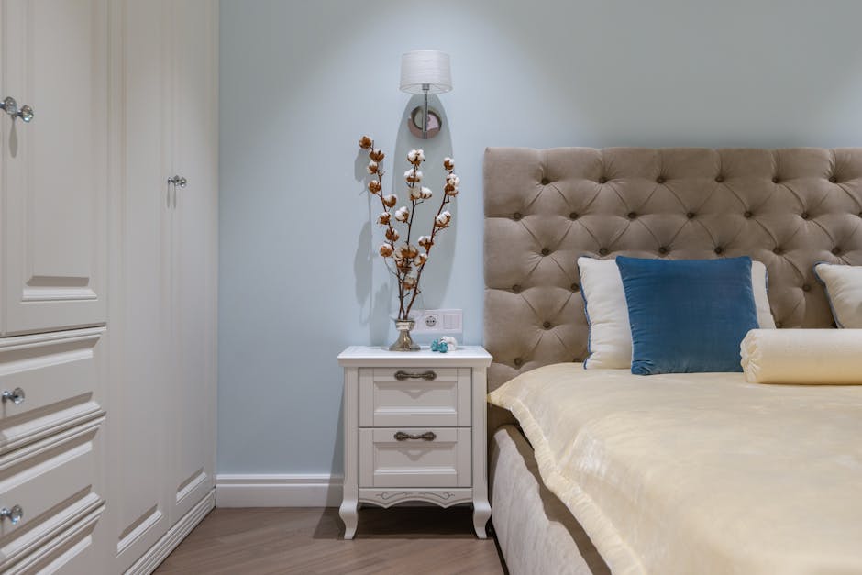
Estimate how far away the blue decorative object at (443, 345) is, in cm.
222.5
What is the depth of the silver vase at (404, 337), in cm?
224.0
